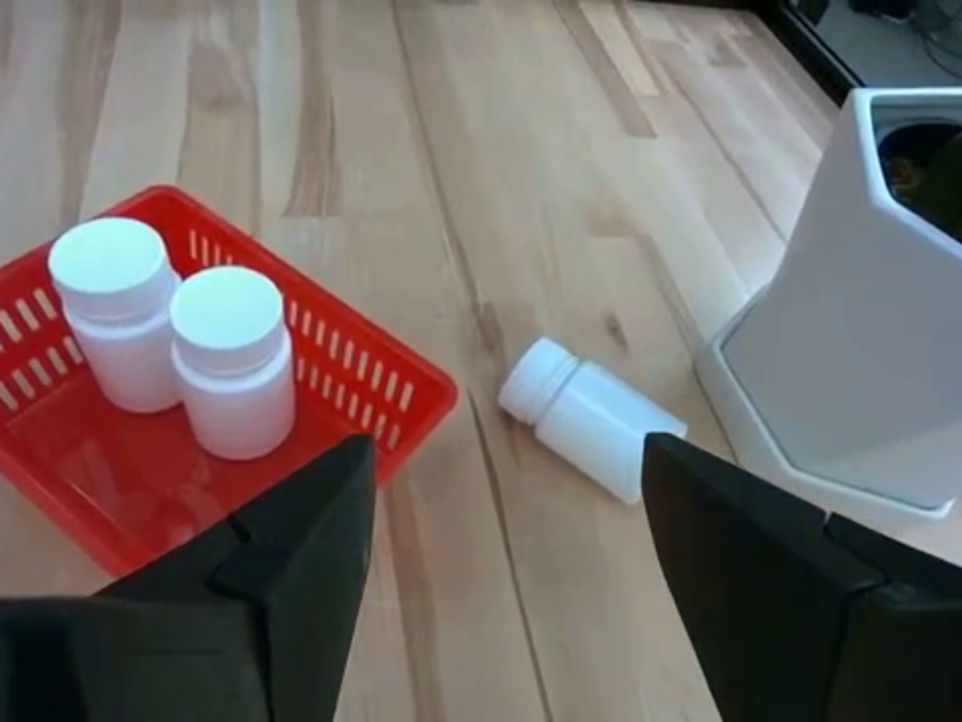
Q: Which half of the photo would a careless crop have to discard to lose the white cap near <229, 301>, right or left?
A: Left
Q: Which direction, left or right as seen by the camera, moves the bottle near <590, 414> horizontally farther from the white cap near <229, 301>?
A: Right
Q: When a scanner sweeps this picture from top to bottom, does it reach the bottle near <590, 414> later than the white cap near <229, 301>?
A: Yes
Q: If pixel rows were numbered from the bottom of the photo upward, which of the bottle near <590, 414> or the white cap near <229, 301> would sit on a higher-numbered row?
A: The white cap
